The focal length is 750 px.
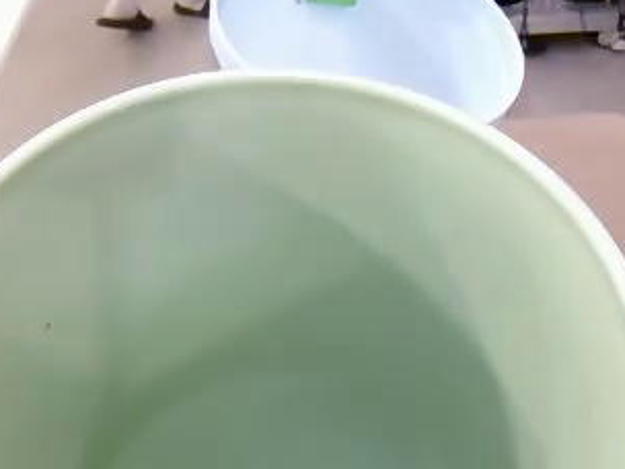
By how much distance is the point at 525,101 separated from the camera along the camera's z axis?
1971 mm

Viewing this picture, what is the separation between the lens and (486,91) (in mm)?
270

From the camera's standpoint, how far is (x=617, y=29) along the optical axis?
78.82 inches

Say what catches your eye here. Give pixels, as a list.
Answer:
- pale green cup (311, 330)

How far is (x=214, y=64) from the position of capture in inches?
88.97

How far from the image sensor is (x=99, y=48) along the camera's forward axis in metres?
2.449

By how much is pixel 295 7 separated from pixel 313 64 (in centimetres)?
2.6

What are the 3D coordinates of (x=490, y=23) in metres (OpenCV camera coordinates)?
(0.070, -0.085, 0.284)

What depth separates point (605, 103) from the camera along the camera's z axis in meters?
1.931

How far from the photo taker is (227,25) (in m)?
0.270

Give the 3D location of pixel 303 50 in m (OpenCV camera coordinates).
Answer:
(-0.004, -0.074, 0.292)

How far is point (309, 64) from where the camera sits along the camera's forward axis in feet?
0.954
